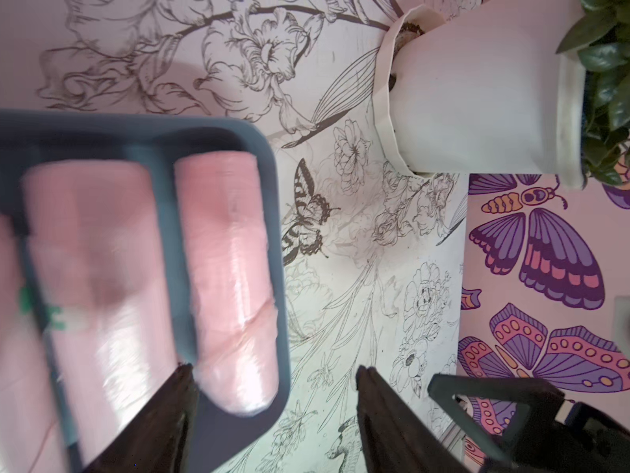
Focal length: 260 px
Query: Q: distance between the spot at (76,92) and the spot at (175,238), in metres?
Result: 0.082 m
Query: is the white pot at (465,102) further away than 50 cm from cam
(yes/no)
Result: No
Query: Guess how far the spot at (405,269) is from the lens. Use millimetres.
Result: 350 mm
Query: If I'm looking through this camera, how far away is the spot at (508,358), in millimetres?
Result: 506 mm
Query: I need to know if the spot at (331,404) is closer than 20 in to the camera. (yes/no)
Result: Yes
